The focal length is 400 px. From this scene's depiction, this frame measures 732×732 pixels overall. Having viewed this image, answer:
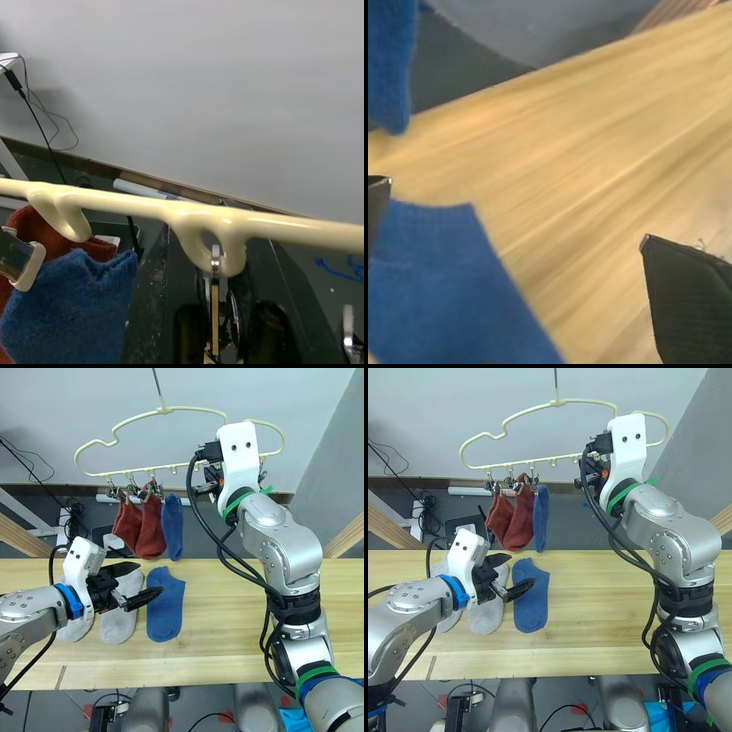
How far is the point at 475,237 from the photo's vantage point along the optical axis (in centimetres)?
22.5

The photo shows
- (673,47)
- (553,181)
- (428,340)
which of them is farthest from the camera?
(673,47)

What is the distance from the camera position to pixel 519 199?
9.81 inches

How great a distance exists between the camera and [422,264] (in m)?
0.206

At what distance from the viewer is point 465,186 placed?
0.240m

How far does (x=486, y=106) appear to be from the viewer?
27.6 centimetres

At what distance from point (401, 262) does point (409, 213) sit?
30 millimetres

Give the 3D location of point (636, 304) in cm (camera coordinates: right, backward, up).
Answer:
(5.2, -24.9, -7.6)

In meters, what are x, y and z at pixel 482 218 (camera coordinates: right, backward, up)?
(-0.040, -0.234, -0.022)

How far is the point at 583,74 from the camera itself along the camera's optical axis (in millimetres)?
330

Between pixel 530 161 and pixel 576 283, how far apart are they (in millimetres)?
84

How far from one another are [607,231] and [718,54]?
28.3cm

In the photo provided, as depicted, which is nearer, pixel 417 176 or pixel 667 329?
pixel 667 329

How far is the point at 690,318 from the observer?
85mm

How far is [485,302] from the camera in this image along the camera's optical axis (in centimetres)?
20.9

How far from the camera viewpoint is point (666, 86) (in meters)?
0.373

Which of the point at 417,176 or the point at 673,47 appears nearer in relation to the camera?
the point at 417,176

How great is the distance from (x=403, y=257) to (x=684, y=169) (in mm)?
229

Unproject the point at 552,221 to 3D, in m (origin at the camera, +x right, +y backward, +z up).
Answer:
(0.001, -0.250, -0.025)

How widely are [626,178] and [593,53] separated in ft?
0.399

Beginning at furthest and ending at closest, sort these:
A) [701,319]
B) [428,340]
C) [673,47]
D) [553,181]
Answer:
1. [673,47]
2. [553,181]
3. [428,340]
4. [701,319]

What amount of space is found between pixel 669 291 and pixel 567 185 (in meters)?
0.175
